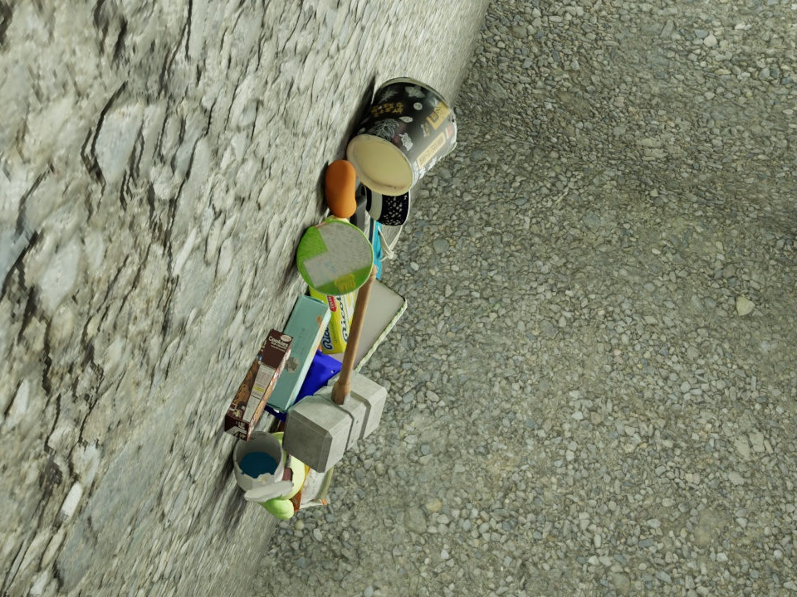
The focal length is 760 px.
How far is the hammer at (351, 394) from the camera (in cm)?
111.0
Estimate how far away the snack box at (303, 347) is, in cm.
115.6
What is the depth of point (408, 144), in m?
1.00
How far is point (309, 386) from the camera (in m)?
1.20
